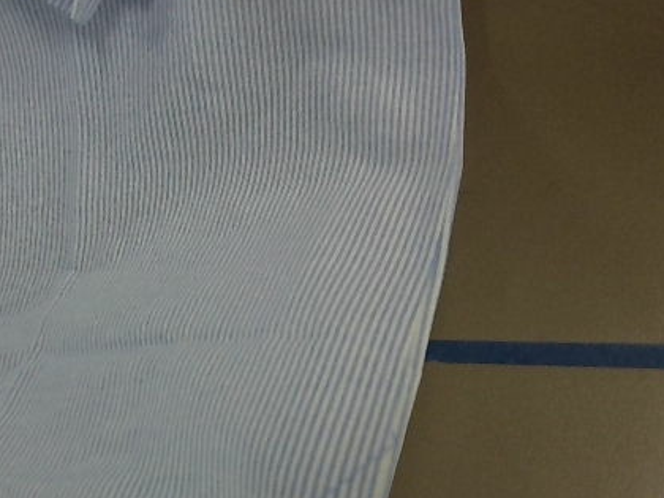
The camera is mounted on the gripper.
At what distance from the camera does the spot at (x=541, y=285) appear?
Close to 27.4cm.
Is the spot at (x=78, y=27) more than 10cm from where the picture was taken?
Yes.
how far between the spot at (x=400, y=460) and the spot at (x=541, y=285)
9.7cm
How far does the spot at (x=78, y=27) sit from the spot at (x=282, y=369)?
About 15.0cm, straight-line.
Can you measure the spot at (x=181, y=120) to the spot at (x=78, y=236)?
Estimated: 6.2cm.
